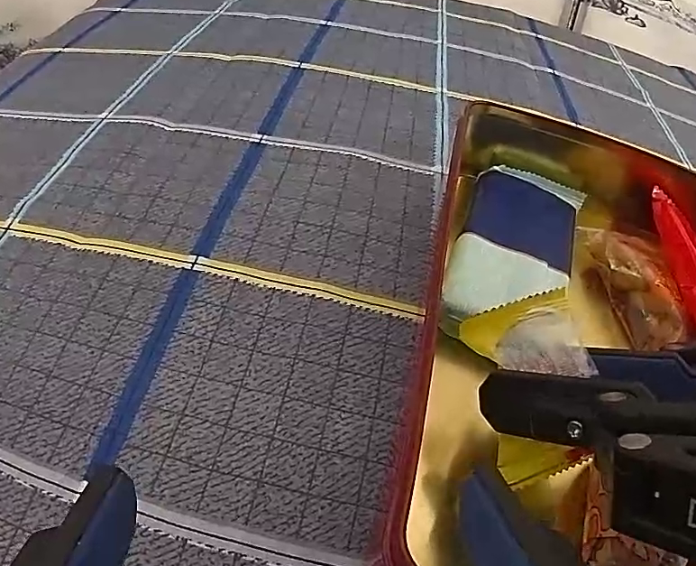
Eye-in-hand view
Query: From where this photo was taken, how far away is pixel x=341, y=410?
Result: 19.2 cm
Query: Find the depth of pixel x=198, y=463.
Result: 17.1 cm
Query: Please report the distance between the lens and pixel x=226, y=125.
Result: 31.9 cm
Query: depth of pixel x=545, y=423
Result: 13.5 cm
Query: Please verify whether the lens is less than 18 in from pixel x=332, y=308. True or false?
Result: True
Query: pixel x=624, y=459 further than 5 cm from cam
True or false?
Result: True
